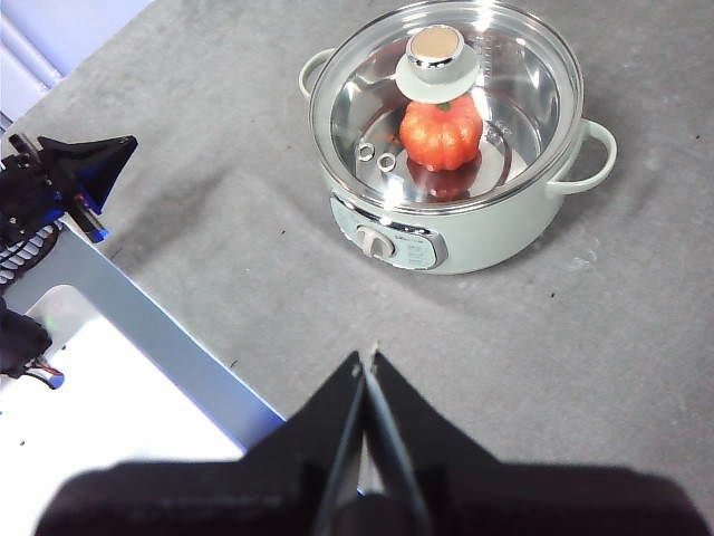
Straight-line distance, the small glossy orange-red pumpkin at [442, 132] to the spot at [118, 455]?
A) 75 cm
B) 44 cm

B

Say which is more distant from the camera: the spot at [594, 45] or the spot at [423, 314].
A) the spot at [423, 314]
B) the spot at [594, 45]

B

Which of these two is further from the camera: the spot at [690, 252], the spot at [202, 165]?
A) the spot at [202, 165]
B) the spot at [690, 252]

A

Work out how far the small glossy orange-red pumpkin at [442, 132] is from the camera's viewpoint.
A) 12 cm
B) 19 cm
C) 30 cm
D) 47 cm

D

Tell me the distance between the camera and the spot at [118, 455].
A) 50 cm
B) 86 cm

A

How far is the spot at [420, 108] from me, looking through this camera?
A) 47 cm
B) 89 cm
C) 25 cm

A

How far back from the lens is the spot at [560, 505]?
A) 5 cm
B) 4 cm

A

Based on this photo, what's the distance between the spot at [690, 252] and the spot at [202, 165]?
A) 56 cm
B) 164 cm
C) 96 cm

A

